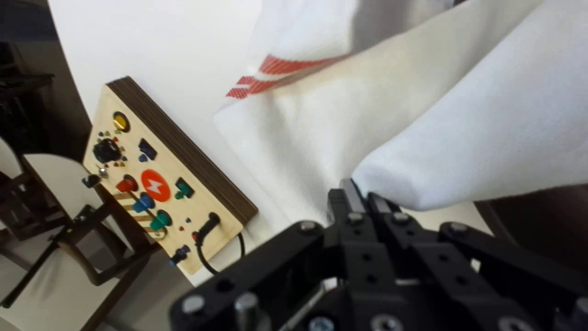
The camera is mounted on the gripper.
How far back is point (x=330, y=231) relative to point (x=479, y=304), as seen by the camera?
1.9 inches
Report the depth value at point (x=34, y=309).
48.4 inches
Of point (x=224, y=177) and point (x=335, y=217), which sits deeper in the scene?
point (x=224, y=177)
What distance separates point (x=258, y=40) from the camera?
10.1 inches
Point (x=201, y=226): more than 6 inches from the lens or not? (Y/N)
Y
